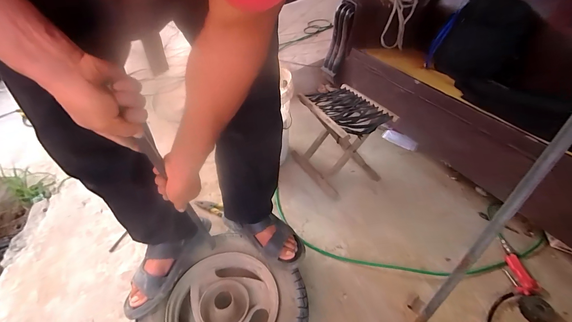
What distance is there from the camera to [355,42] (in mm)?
1426

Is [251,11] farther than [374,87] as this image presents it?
No

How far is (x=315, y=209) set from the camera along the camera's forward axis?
98.9 cm

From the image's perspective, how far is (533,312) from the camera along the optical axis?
735mm

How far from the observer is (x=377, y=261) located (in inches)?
33.77

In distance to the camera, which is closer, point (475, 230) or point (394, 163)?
point (475, 230)

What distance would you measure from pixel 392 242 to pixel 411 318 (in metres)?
0.25

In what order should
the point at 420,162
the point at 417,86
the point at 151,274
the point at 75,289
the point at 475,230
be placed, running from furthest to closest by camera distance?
the point at 420,162 > the point at 417,86 > the point at 475,230 > the point at 75,289 > the point at 151,274

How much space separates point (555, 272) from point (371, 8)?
1323 millimetres

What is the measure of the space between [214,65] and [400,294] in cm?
77.5

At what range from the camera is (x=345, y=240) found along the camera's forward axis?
0.91 meters

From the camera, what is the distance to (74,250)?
845mm

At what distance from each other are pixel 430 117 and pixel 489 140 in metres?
0.23

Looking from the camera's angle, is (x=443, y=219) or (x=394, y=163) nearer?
(x=443, y=219)

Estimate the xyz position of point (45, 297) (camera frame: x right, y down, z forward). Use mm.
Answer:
(-655, 372, 742)

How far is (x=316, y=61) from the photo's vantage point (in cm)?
171.4

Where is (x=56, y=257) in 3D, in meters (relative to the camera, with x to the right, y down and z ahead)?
(-0.700, 0.294, 0.832)

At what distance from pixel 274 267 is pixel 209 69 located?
1.823ft

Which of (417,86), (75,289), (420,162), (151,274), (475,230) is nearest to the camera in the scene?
(151,274)

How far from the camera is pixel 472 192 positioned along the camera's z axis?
1.05 metres

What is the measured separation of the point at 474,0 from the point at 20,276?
2074mm

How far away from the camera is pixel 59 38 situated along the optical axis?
11.77 inches

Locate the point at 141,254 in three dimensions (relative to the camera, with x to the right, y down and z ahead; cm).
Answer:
(-45.1, 29.3, 84.9)
